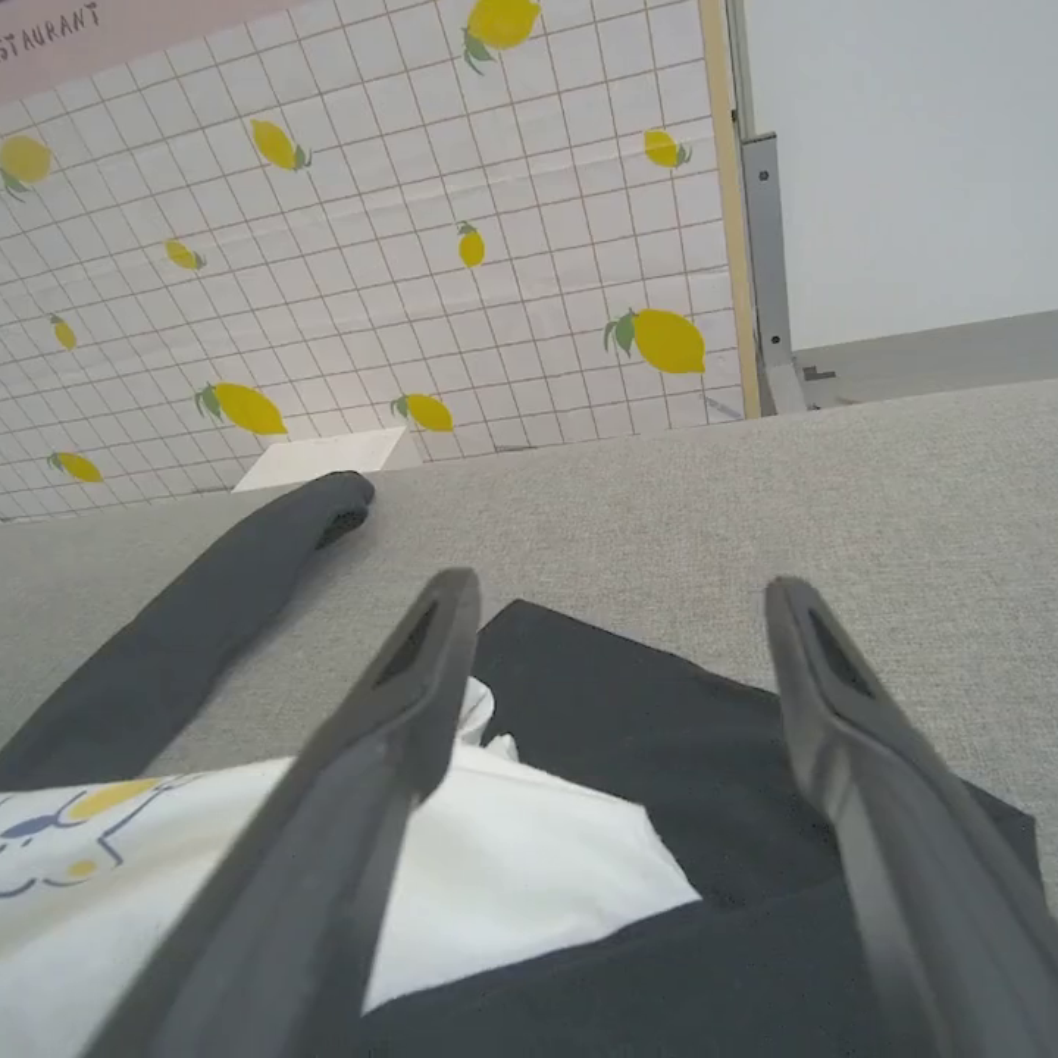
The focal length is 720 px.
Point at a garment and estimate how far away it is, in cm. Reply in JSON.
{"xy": [113, 714], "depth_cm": 28.0}
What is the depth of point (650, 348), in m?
0.875
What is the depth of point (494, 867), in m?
0.196
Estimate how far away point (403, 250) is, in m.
0.838
